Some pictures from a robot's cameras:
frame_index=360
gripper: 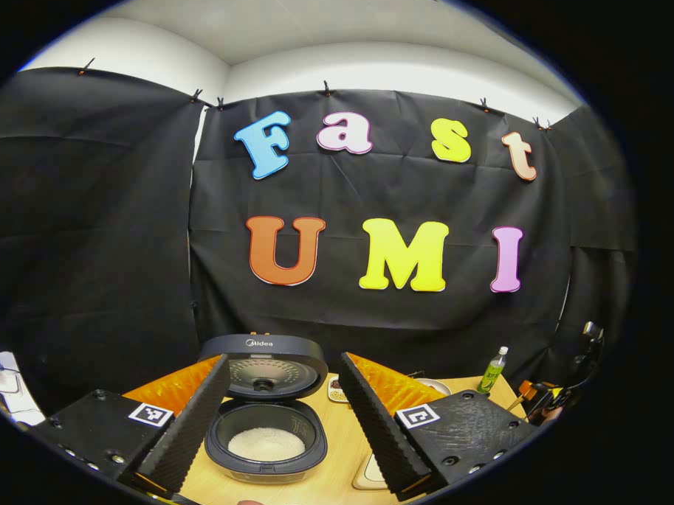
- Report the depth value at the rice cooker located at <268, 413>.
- About 37.0 centimetres.
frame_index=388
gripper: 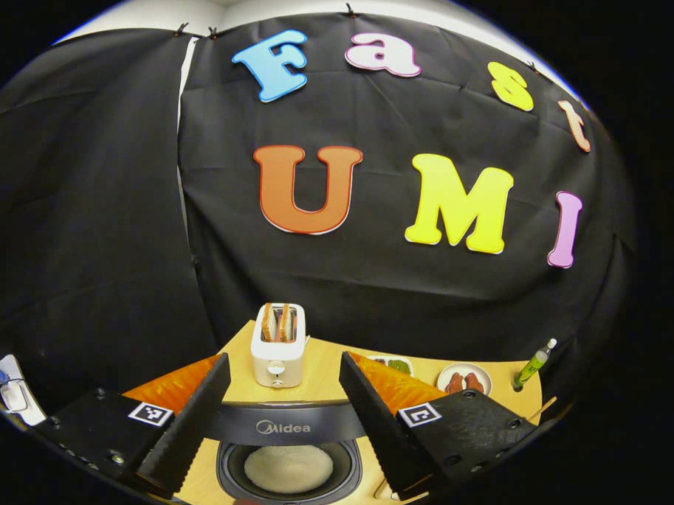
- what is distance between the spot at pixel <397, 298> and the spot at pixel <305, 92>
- It comes to 73.6 centimetres.
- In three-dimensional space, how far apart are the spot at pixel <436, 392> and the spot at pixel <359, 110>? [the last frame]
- ~67.1 centimetres
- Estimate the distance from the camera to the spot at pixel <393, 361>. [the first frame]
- 84.2 centimetres from the camera.
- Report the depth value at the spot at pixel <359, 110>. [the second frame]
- Roughly 52.8 centimetres.
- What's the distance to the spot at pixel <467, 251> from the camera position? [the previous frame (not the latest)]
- Around 81.3 centimetres.
